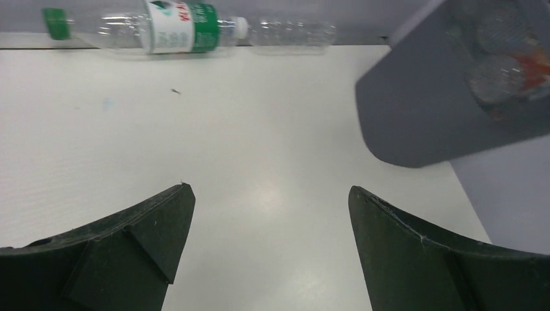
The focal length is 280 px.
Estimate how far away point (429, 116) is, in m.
0.432
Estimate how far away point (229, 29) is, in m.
0.407
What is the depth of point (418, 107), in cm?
44.1
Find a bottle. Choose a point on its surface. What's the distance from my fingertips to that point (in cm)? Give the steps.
Where the fingertips would meet: at (269, 190), depth ≈ 14.9 cm
Bottle: at (150, 26), depth ≈ 34.2 cm
Ahead = object depth - fingertip depth = 34.2 - 14.9 = 19.3 cm
Right of the fingertips ≈ -15.3 cm
Down from the fingertips ≈ -17.9 cm
Total distance = sqrt(ahead^2 + right^2 + down^2) = sqrt(19.3^2 + (-15.3)^2 + (-17.9)^2) = 30.4 cm
